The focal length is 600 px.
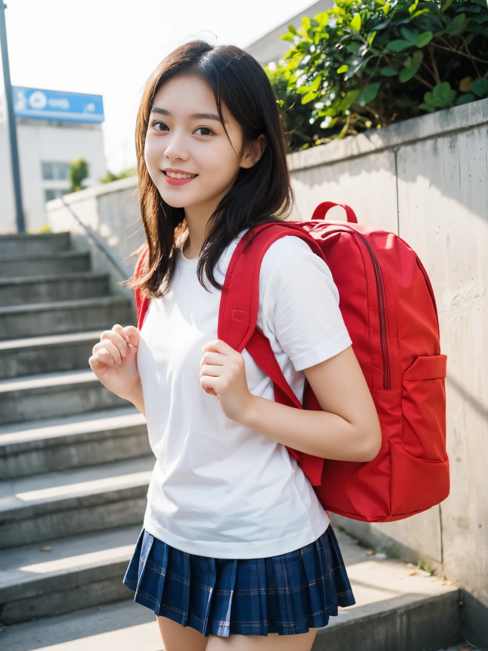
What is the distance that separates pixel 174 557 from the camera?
4.20 ft

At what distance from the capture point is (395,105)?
247 centimetres

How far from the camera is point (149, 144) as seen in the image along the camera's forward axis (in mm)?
1279

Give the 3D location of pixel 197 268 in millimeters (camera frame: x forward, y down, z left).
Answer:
(1239, -117, 95)

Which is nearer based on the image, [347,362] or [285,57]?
[347,362]

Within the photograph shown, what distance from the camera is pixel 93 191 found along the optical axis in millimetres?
5454

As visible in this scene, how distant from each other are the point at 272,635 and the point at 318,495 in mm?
292

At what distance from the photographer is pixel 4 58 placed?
20.3ft

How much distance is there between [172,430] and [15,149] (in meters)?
6.30

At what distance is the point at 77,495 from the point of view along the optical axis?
2984mm

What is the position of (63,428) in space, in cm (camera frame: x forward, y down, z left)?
(350, 61, 106)

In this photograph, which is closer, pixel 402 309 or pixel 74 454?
pixel 402 309

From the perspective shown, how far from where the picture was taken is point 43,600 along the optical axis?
253 cm

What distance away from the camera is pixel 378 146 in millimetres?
2458

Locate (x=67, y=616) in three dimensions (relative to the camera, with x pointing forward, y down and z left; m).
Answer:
(2.55, 1.24, 0.76)

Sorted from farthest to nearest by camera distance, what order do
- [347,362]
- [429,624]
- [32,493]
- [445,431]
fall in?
[32,493], [429,624], [445,431], [347,362]

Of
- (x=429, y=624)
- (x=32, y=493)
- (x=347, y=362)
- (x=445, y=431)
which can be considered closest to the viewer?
(x=347, y=362)

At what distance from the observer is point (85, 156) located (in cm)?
4215

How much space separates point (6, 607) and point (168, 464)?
1.68 m

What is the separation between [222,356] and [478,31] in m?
1.73

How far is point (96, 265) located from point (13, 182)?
230 cm

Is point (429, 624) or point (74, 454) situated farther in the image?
point (74, 454)

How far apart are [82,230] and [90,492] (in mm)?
3247
